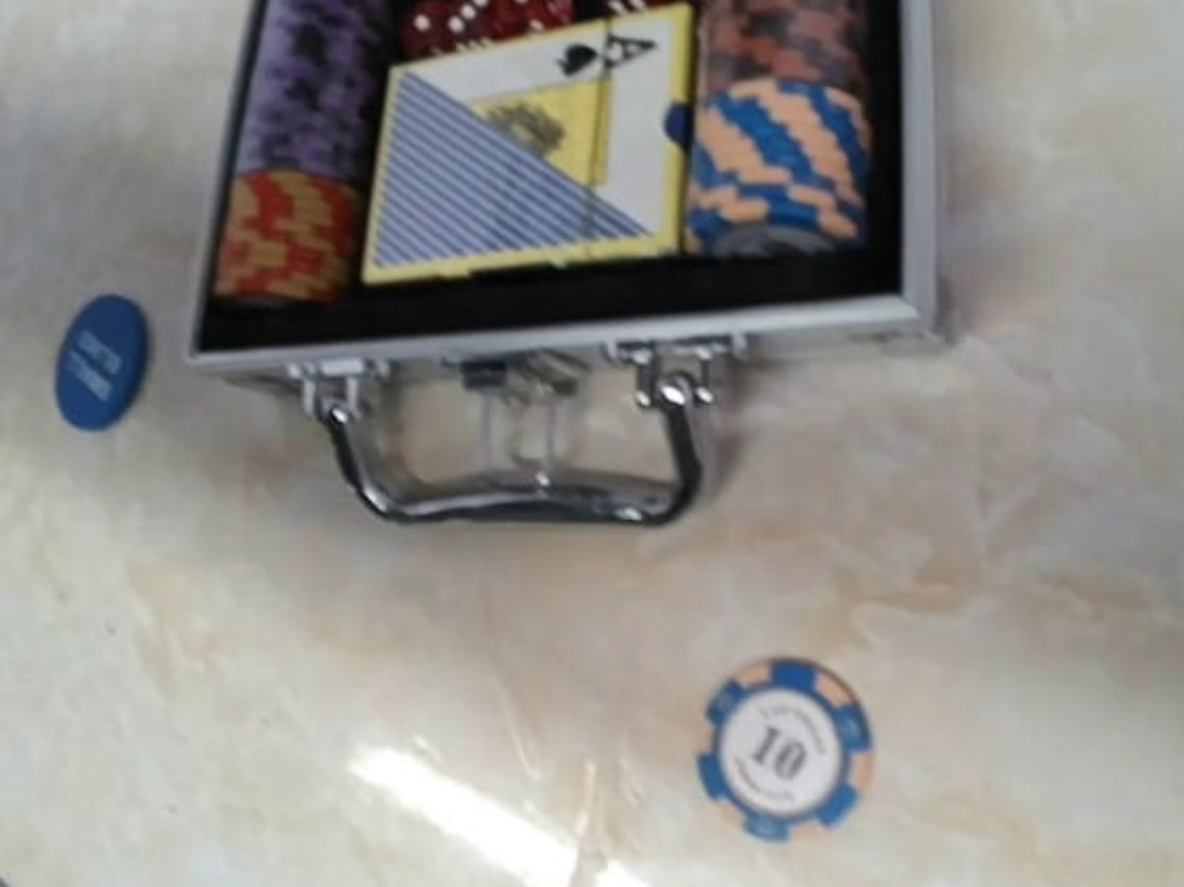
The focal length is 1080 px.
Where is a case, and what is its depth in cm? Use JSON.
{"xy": [518, 334], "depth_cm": 24.3}
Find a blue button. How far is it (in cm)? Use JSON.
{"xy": [106, 351], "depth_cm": 35.2}
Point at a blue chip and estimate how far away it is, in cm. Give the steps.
Pixel: (786, 759)
Opposite edges: (723, 687), (849, 812)
Span in the image = √((849 - 723)² + (812 - 687)²) = 177 px
Real span ≈ 4.0 cm
Depth = focal length · real span / span in the image = 1080 · 4.0 / 177 = 24.4 cm
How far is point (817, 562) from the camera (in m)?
0.239
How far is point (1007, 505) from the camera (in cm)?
22.4
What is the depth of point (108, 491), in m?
0.342
